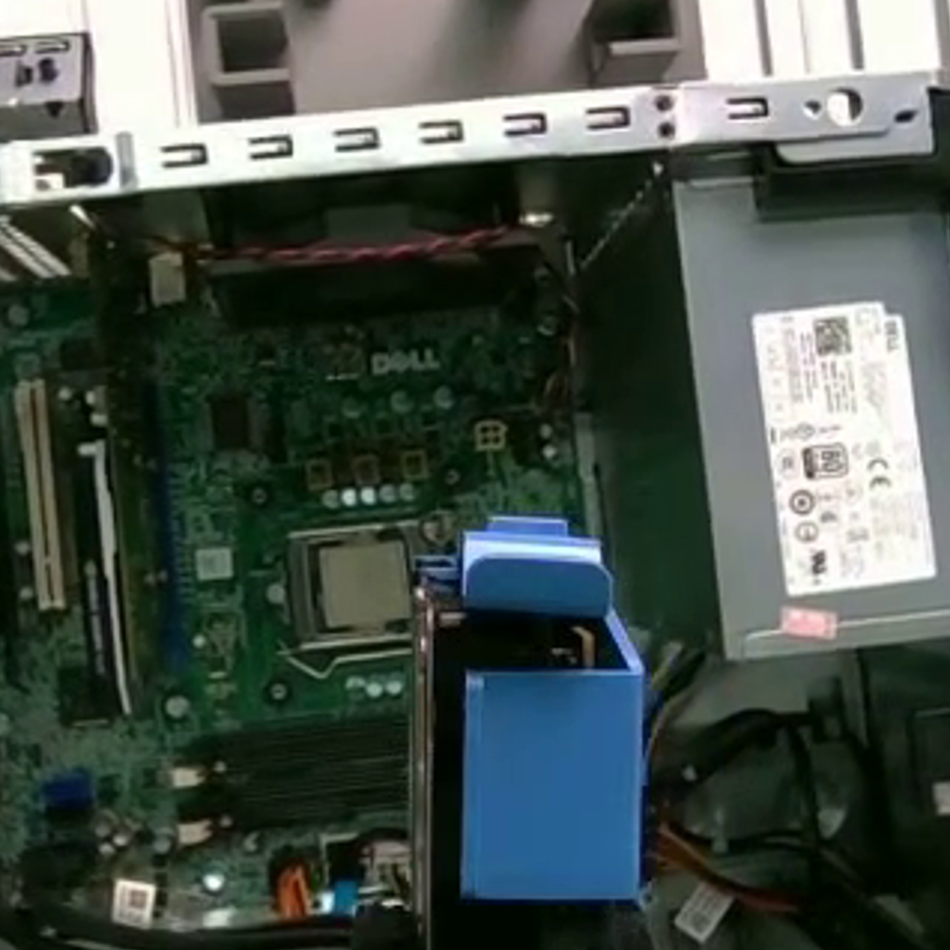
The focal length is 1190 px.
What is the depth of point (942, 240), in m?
0.327
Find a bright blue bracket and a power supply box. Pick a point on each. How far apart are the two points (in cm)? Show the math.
Bright blue bracket: at (548, 730), depth: about 12.8 cm
Power supply box: at (796, 416), depth: about 32.3 cm
Difference across the image: about 9.8 cm
Depth difference = 32.3 - 12.8 = 19.5 cm
Straight-line distance = sqrt(difference across the image^2 + depth difference^2) = sqrt(9.8^2 + 19.5^2) = 21.8 cm
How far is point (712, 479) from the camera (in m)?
0.321
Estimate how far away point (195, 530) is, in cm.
45.1
